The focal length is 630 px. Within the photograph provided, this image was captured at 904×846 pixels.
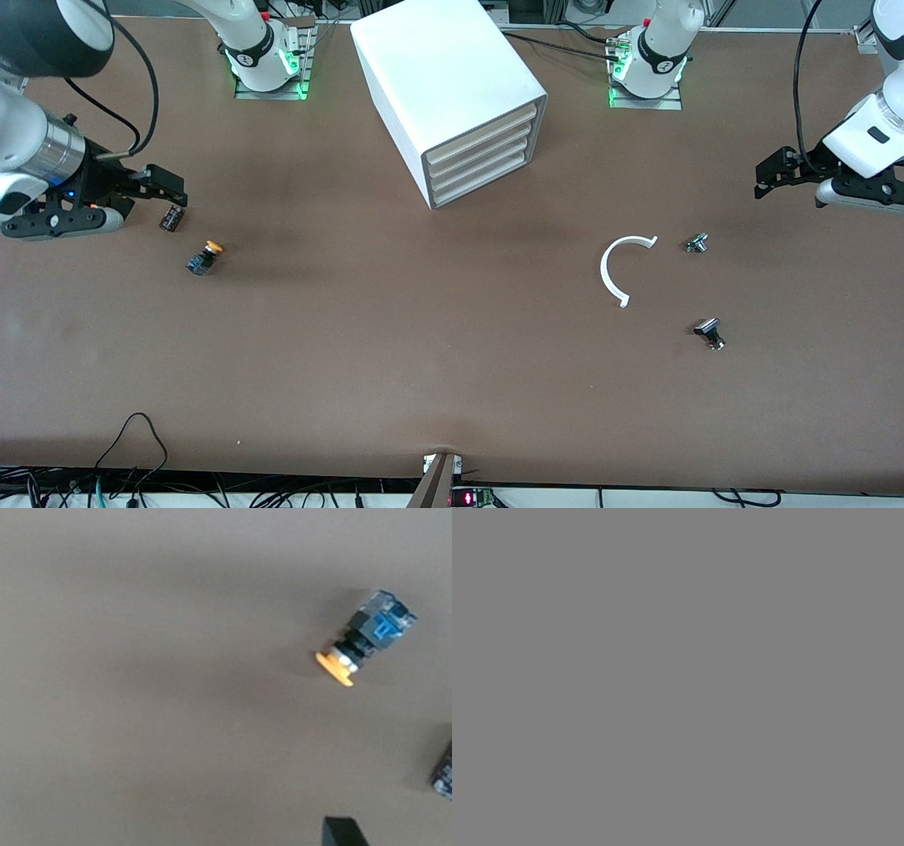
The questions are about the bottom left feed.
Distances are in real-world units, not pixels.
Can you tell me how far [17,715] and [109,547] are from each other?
18.0 centimetres

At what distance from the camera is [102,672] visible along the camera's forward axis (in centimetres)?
55.4

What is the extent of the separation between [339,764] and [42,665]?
27.9 centimetres

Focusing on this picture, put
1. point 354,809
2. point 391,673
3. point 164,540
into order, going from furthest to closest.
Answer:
point 354,809 > point 391,673 > point 164,540

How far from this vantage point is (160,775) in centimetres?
58.7

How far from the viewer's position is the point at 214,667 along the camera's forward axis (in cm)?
55.2

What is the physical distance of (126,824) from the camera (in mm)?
604

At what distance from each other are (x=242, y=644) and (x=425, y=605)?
0.156 meters

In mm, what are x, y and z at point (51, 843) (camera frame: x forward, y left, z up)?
(612, 169, -159)

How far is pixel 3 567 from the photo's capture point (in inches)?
20.64

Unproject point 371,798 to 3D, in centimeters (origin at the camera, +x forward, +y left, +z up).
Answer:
(59.0, -13.0, -10.8)

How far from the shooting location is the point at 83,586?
0.529 meters

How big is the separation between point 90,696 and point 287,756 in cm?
18.5

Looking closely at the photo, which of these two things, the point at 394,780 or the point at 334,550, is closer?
the point at 334,550

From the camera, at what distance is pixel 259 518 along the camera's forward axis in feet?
1.669

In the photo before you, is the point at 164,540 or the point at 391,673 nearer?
the point at 164,540

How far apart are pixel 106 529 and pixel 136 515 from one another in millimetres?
29

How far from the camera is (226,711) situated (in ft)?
1.853

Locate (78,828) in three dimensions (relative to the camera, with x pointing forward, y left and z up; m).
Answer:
(0.607, 0.141, -0.143)

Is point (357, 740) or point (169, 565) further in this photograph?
point (357, 740)

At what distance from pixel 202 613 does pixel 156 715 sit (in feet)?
0.337

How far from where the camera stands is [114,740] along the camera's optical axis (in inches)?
22.66

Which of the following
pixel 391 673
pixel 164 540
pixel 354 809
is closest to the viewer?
pixel 164 540
